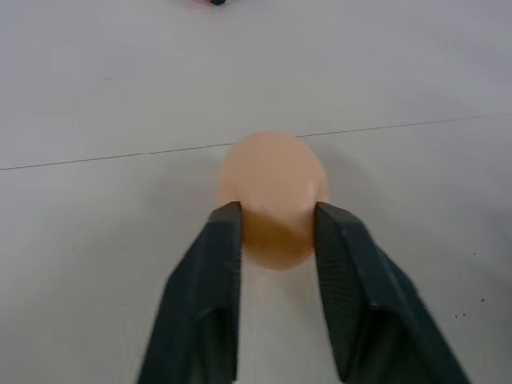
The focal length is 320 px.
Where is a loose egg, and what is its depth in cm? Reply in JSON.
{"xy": [274, 193], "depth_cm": 9.0}
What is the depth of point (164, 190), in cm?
12.9
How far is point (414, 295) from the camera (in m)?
0.062
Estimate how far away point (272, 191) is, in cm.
9.0
